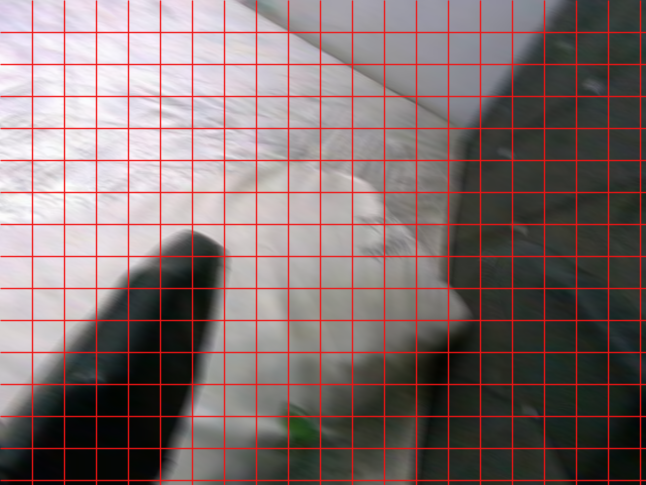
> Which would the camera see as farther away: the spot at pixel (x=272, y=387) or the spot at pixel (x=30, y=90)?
the spot at pixel (x=30, y=90)
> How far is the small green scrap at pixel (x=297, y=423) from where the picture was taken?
34.4 cm
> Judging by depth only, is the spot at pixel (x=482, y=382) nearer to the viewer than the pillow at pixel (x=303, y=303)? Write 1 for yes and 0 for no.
0
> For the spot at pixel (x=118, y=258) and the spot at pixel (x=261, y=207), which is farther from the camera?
the spot at pixel (x=261, y=207)
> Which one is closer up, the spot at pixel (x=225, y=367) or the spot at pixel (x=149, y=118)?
the spot at pixel (x=225, y=367)
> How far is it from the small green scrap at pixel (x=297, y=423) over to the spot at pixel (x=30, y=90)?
67.4 cm
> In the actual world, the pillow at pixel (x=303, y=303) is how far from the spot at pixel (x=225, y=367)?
9.5 cm
